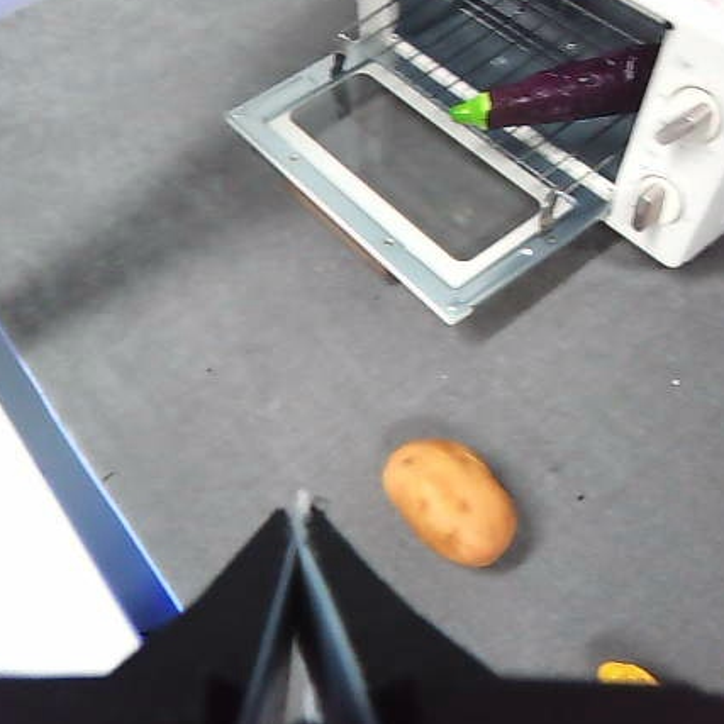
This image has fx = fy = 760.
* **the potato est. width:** 0.06m
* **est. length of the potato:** 0.09m
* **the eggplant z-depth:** 0.54m
